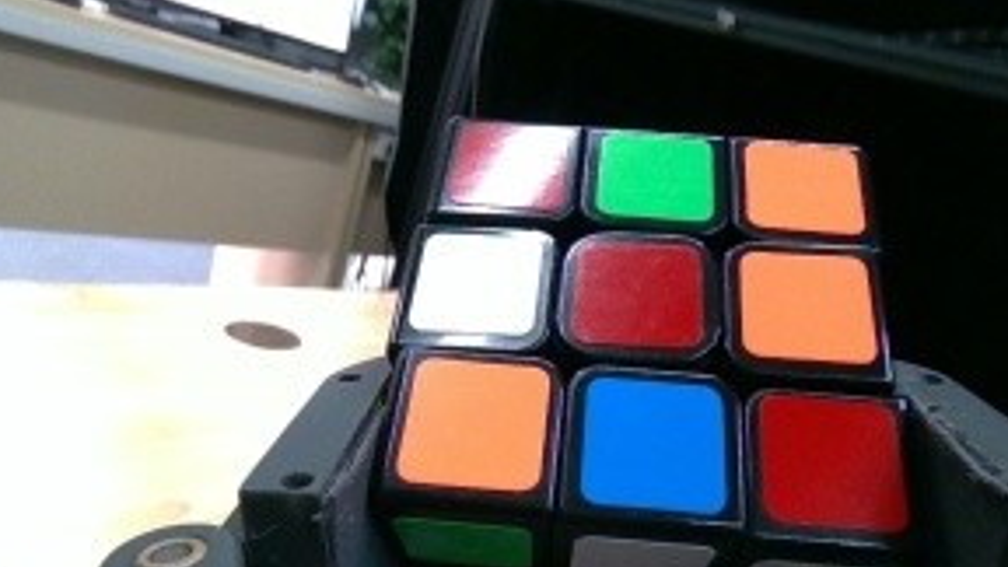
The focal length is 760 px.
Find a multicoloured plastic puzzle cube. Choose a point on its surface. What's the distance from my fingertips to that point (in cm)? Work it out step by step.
Where the fingertips would meet: at (616, 448), depth: about 11.4 cm
Multicoloured plastic puzzle cube: at (642, 432), depth: about 8.8 cm
Forward = object depth - fingertip depth = 8.8 - 11.4 = -2.6 cm
Right of the fingertips: about 0.1 cm
Down from the fingertips: about -0.4 cm
Total distance = sqrt(forward^2 + right^2 + down^2) = sqrt((-2.6)^2 + 0.1^2 + (-0.4)^2) = 2.6 cm
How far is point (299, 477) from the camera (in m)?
0.075
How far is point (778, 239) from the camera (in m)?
0.102
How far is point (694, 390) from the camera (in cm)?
9.1
